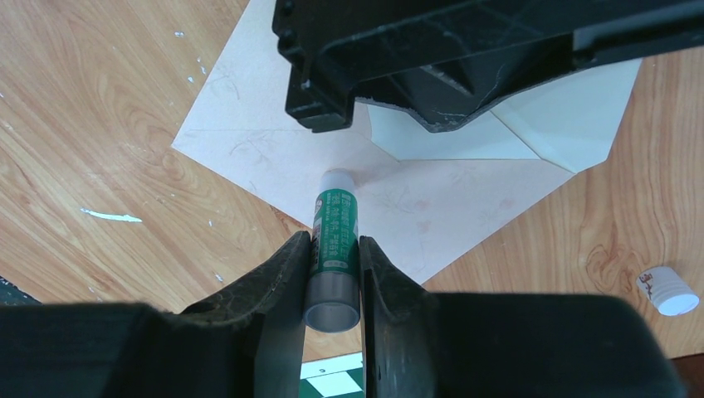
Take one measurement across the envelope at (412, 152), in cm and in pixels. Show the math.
True size ≈ 18.5 cm
Edges: (187, 115), (570, 178)
Size in the image = sqrt((570 - 187)^2 + (178 - 115)^2) = 388 px
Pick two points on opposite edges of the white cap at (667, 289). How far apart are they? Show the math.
True size ≈ 2.0 cm
Edges: (653, 304), (680, 278)
Size in the image = sqrt((680 - 653)^2 + (304 - 278)^2) = 37 px
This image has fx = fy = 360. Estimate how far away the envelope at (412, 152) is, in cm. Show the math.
Distance from the camera = focal length * true size / size in the image = 360 * 18.5 / 388 = 17.2 cm
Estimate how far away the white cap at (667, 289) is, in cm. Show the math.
Distance from the camera = focal length * true size / size in the image = 360 * 2.0 / 37 = 19.5 cm
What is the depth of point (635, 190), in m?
0.177
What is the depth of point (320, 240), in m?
0.139
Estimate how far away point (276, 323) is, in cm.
8.4
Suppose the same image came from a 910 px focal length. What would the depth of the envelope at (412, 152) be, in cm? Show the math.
Distance from the camera = focal length * true size / size in the image = 910 * 18.5 / 388 = 43.4 cm
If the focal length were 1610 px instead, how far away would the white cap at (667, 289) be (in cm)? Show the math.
Distance from the camera = focal length * true size / size in the image = 1610 * 2.0 / 37 = 87.0 cm
